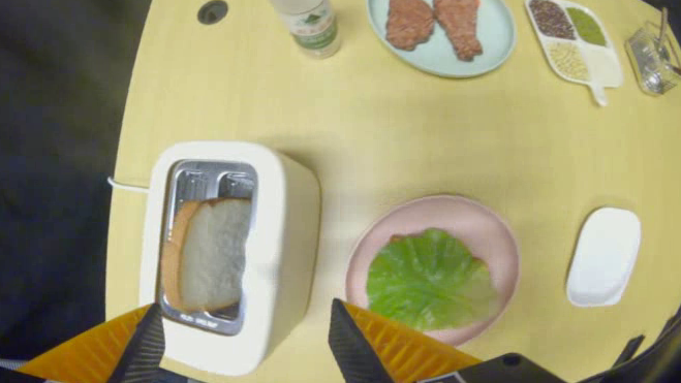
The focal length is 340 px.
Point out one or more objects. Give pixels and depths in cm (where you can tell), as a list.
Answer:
- divided dish (574, 44)
- pale blue plate (495, 46): 38.3 cm
- white toaster (282, 247): 24.9 cm
- leafy greens (428, 280): 36.6 cm
- pink plate (489, 225): 36.7 cm
- white tray (605, 256)

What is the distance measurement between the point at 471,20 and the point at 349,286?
41.9cm

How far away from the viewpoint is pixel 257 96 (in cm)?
43.6

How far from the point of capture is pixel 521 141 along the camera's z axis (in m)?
0.39

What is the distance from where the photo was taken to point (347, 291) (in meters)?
0.37

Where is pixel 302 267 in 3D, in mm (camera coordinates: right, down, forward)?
(-35, 88, 330)

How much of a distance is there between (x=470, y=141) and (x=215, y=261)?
1.083ft

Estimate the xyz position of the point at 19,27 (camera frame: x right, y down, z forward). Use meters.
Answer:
(-0.546, -0.347, 0.324)

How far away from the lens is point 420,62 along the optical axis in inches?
15.63

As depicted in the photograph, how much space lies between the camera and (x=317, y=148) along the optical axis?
0.42 meters

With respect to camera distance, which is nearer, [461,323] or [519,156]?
[461,323]

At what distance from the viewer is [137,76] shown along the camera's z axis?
46.7 centimetres

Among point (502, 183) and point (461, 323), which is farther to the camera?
point (502, 183)

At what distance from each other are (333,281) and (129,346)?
33.0 centimetres

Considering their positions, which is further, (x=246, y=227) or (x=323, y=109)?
(x=323, y=109)

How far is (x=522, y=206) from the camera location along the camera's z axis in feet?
1.26

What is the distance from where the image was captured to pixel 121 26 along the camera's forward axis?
553 mm

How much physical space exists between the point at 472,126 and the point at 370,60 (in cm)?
16.4
